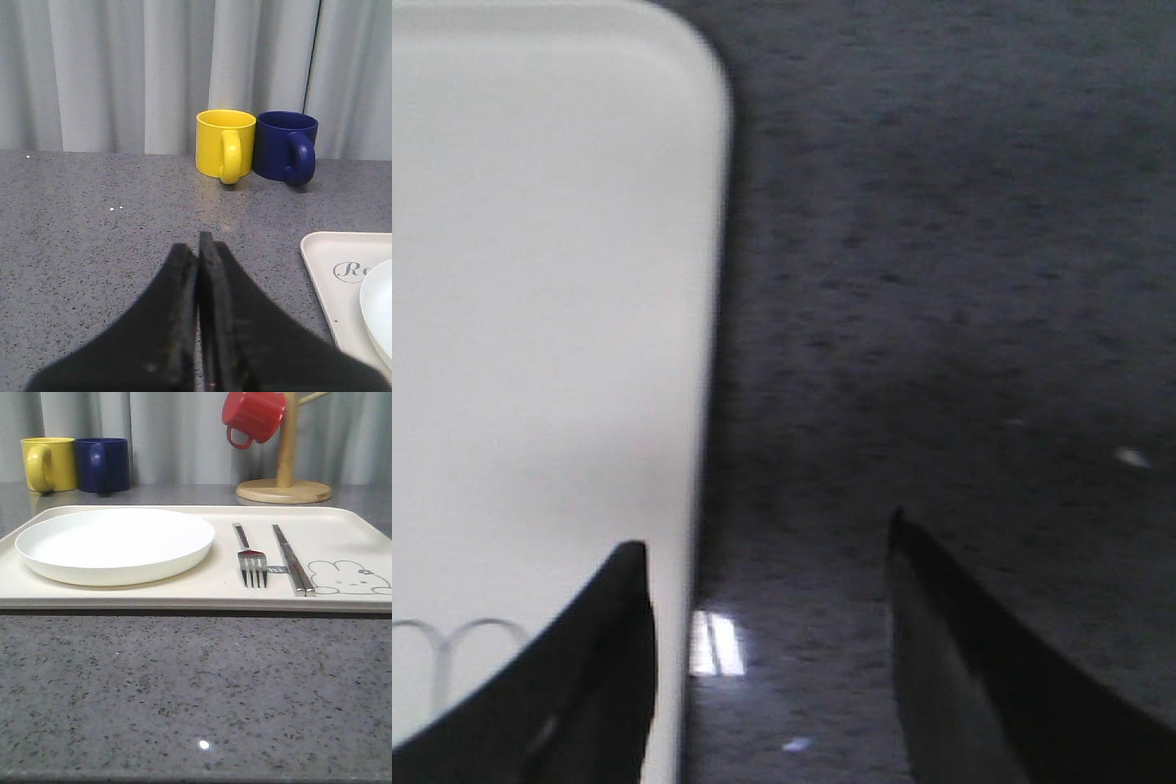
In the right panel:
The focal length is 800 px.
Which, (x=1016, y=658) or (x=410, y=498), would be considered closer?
(x=1016, y=658)

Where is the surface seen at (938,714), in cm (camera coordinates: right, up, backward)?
(1.7, -3.5, -9.0)

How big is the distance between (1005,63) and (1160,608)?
5.77 inches

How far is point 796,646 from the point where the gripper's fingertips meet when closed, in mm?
97

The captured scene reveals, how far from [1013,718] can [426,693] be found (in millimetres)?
180

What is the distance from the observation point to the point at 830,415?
21.0 centimetres

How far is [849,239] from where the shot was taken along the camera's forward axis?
21.3cm

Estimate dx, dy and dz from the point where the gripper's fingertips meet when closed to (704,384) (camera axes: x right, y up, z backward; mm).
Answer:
(-18, 31, -80)

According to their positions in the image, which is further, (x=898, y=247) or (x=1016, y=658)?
(x=898, y=247)

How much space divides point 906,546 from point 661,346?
117mm

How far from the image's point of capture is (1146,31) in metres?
0.22

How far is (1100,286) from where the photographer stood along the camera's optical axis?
0.21 metres

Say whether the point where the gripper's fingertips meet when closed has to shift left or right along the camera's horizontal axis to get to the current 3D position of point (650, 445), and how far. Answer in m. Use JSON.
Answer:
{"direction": "left", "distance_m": 0.033}

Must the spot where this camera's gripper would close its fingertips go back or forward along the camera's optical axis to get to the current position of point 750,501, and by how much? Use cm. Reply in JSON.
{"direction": "forward", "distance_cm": 9.1}

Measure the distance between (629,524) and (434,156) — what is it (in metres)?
0.11

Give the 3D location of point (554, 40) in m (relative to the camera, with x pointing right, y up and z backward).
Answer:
(-0.060, 0.092, -0.208)

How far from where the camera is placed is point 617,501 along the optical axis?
207 millimetres

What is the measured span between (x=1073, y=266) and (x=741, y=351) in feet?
0.29

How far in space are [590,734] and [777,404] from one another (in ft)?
0.45

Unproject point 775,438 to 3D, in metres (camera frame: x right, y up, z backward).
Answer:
(-0.002, -0.012, -0.210)

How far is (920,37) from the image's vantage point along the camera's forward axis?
21.6 cm

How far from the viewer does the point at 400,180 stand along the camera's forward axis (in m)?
0.21

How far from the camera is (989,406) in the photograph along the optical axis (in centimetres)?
21.1

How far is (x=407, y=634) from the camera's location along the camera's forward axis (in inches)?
8.07
